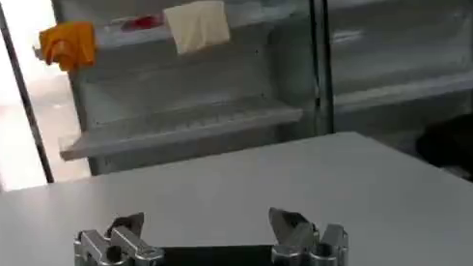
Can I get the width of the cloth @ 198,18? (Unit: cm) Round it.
Roughly 19cm.
